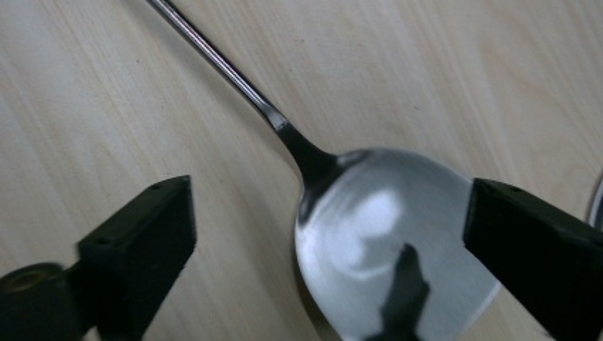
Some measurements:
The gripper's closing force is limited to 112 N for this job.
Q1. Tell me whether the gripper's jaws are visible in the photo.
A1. Yes, the gripper's jaws are visible.

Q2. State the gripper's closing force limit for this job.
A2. The closing force limit is 112 N.

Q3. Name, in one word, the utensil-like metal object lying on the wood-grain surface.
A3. Spatula

Q4. Estimate how far from the lens the shiny blade at (387, 249) is. Use a full sentence.
A4. In this image, the depth of the shiny blade at (387, 249) is roughly 14.3 centimeters.

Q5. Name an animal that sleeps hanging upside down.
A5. A bat sleeps hanging upside down.

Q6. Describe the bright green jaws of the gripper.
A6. The gripper's jaws are black, not bright green.

